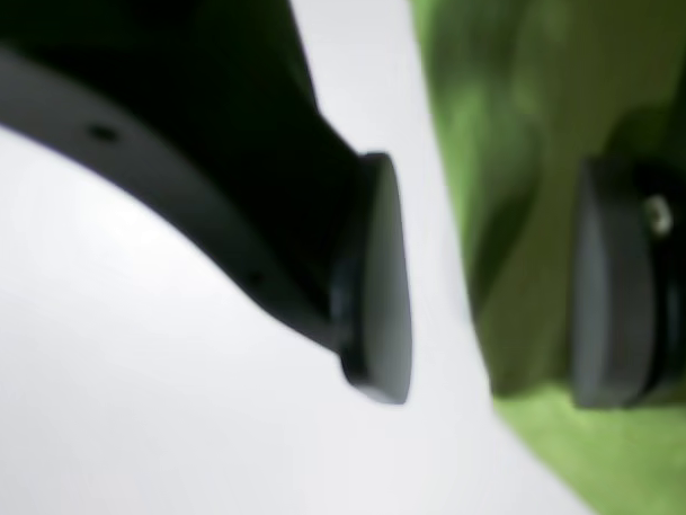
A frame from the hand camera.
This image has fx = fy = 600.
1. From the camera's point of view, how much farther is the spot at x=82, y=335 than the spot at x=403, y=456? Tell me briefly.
by 23 millimeters
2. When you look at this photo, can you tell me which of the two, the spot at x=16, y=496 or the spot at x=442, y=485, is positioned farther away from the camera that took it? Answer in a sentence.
The spot at x=16, y=496 is farther.
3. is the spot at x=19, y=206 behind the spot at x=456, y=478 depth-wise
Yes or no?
yes
